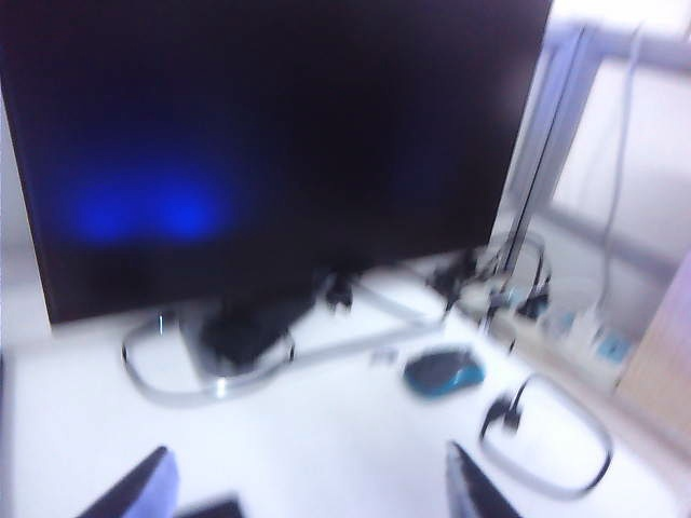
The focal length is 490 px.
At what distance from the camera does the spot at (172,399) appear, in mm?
About 504 mm.
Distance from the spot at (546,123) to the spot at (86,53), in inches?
About 25.7 in.
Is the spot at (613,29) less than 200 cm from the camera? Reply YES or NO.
YES.
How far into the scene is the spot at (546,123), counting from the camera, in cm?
About 77.6 cm.
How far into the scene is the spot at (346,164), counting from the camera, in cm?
About 51.1 cm.
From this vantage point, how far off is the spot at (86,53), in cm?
About 35.8 cm.
